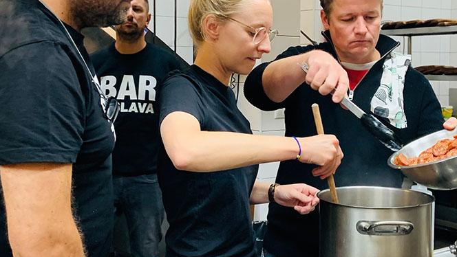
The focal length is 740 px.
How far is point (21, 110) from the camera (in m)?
1.463
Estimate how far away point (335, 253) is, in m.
1.425
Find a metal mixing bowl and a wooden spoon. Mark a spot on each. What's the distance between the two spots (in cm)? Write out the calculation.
Metal mixing bowl: at (453, 164), depth ≈ 173.0 cm
Wooden spoon: at (321, 132), depth ≈ 185.6 cm
Offset in the image plane ≈ 30.6 cm
Depth offset = 185.6 − 173.0 = 12.6 cm
Total distance = √(offset in the image plane² + depth offset²) = √(30.6² + 12.6²) = 33.1 cm
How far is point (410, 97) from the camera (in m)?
2.220
